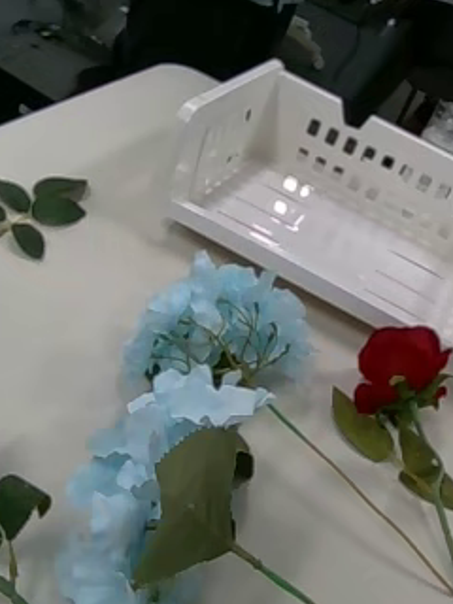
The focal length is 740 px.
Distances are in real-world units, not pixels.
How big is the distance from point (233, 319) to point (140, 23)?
3.054ft

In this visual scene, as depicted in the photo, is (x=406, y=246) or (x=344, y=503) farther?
(x=406, y=246)

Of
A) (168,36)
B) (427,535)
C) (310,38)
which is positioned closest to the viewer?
(427,535)

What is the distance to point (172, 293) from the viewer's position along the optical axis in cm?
54.2

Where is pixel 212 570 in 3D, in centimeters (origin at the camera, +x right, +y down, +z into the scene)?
(-0.9, 17.1, 46.4)

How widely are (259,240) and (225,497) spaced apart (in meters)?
0.359

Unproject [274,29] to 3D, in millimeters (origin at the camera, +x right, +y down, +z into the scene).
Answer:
(88, -491, 1352)

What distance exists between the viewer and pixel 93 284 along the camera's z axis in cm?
65.5

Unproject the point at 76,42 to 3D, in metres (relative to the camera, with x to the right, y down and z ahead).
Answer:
(-0.495, -0.861, 2.520)

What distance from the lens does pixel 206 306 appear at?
21.92 inches

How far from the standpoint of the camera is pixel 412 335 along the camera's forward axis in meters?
0.600

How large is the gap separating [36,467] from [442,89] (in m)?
0.340

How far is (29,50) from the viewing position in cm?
241.6

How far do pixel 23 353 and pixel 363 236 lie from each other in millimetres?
443

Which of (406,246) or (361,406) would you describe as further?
(406,246)

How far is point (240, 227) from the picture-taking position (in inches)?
28.61

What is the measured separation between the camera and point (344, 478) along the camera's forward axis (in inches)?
22.07

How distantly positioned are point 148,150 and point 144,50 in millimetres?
561

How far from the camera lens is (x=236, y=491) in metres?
0.520

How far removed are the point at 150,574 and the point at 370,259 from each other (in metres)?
0.540

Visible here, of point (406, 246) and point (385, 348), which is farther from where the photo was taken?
point (406, 246)

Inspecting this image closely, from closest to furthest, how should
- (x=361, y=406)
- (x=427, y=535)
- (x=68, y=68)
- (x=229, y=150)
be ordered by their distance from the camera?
(x=427, y=535) → (x=361, y=406) → (x=229, y=150) → (x=68, y=68)

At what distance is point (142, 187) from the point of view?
0.813m
